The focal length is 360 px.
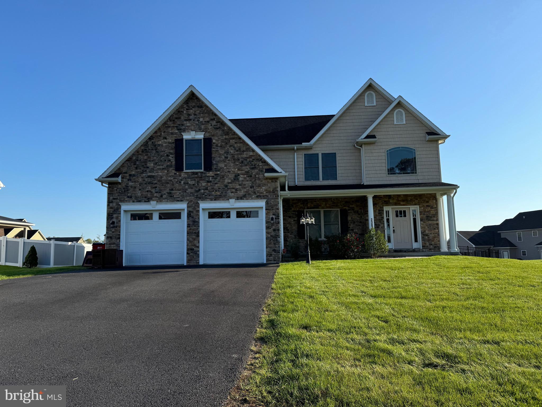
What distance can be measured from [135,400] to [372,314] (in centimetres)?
375

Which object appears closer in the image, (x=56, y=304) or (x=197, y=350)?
(x=197, y=350)

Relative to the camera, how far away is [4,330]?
524 cm

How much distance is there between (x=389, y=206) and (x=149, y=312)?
1411 cm

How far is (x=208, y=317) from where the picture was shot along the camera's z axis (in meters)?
5.87

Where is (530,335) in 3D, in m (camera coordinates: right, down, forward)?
(3.33, 1.69, 4.59)

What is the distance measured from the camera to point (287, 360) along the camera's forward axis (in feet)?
12.8

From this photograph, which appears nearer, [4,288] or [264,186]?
[4,288]

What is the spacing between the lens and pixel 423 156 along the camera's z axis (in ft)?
58.4

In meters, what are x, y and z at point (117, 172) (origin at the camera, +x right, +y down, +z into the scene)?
(-6.46, -1.30, 15.06)

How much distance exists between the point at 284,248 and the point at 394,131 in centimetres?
807

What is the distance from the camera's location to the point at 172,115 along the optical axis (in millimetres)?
15297

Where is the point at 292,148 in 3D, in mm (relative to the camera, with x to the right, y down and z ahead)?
(1135, -2841, 18609)

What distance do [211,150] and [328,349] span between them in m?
12.0

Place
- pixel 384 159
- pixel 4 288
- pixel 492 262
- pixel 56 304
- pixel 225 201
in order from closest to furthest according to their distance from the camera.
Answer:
pixel 56 304, pixel 4 288, pixel 492 262, pixel 225 201, pixel 384 159

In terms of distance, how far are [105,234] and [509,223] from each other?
45.2 metres

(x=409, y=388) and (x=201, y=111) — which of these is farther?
(x=201, y=111)

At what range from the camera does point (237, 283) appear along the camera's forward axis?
9039 mm

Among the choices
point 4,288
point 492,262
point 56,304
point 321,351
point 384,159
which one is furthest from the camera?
point 384,159

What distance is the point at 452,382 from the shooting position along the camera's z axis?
3318mm

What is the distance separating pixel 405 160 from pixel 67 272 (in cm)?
1552

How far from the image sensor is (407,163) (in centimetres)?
1791

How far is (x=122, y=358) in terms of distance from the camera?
13.6 feet
